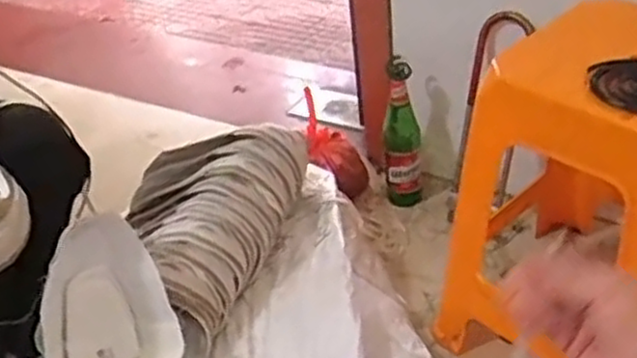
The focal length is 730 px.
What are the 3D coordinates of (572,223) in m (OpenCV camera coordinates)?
(0.502, 0.087, 1.388)

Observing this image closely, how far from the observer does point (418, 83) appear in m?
1.439

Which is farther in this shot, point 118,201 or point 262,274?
point 118,201

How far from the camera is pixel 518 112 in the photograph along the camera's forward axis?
0.862m

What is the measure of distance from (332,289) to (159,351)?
0.886 feet

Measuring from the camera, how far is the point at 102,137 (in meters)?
1.686

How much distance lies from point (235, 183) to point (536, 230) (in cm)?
61.0

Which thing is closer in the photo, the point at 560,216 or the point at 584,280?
the point at 584,280

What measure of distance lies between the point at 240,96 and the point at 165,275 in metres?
1.082

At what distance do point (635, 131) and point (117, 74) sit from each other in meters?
1.745

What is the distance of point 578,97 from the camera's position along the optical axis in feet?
2.651

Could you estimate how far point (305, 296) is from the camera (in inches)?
44.57

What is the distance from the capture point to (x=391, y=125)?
137.8 centimetres

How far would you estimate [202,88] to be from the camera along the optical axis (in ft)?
6.968

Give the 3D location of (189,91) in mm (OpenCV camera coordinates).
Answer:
(-360, -246, 2142)

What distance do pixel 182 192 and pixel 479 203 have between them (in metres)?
0.469

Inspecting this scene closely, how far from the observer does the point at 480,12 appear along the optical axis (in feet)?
4.289

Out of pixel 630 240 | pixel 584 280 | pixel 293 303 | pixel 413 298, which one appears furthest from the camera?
pixel 413 298

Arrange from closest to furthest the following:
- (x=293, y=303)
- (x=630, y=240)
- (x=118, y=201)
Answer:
(x=630, y=240) → (x=293, y=303) → (x=118, y=201)

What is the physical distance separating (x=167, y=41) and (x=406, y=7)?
115.4 cm

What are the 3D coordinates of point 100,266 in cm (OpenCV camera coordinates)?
(-28.2, 11.7, 98.0)

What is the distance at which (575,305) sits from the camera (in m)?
0.433
